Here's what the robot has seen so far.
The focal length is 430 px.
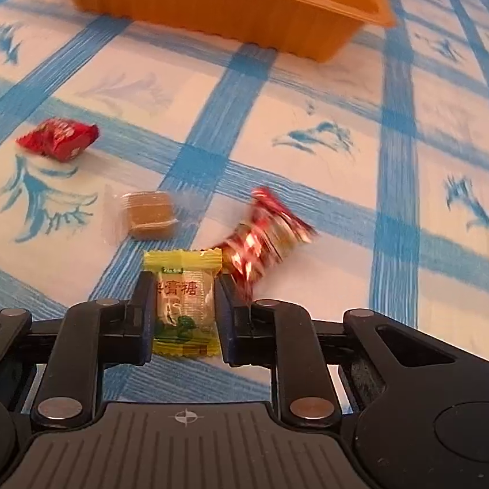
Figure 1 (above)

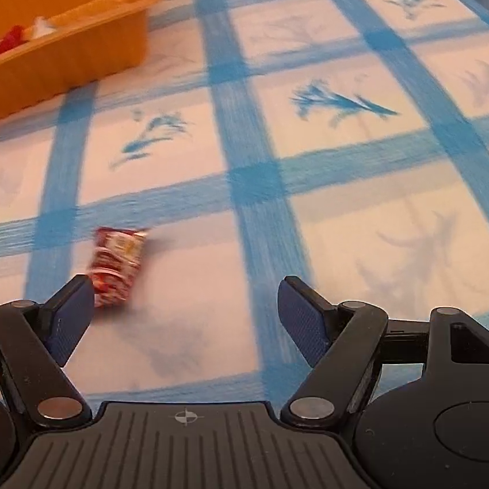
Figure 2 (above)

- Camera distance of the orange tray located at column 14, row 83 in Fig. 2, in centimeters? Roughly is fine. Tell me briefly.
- Its depth is about 31 cm.
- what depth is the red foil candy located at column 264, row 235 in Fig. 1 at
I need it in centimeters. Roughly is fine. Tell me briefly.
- It's roughly 18 cm from the lens.
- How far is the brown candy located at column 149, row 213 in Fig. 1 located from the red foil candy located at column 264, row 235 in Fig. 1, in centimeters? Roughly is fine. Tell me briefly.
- It's about 5 cm.
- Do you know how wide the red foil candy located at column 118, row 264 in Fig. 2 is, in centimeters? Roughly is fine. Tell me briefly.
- I'd say 2 cm.
